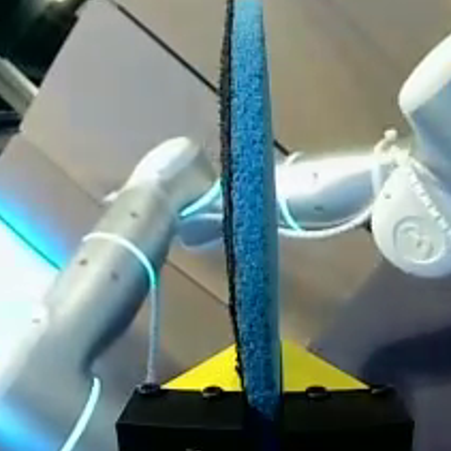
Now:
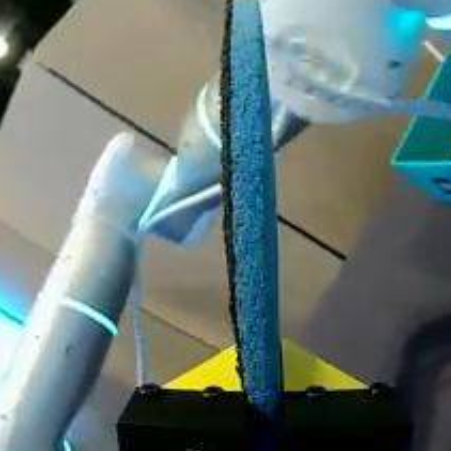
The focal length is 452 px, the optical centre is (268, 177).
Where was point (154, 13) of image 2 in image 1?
out of view
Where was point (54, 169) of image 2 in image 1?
[105, 110]
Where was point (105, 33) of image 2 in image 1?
out of view
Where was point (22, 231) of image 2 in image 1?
[65, 168]
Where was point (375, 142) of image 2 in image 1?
hidden
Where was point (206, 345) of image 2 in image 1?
hidden
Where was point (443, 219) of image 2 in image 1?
out of view
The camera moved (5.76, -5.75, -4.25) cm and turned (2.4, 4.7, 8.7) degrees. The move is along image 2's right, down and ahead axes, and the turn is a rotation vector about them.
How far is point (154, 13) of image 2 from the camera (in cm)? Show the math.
Same point in image 1: out of view, so can't triangulate
Estimated depth ≈ 176.9 cm
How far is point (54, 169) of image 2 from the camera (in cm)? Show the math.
Same point in image 1: (105, 110)
Lens distortion: too large to triangulate
Estimated depth ≈ 171.2 cm
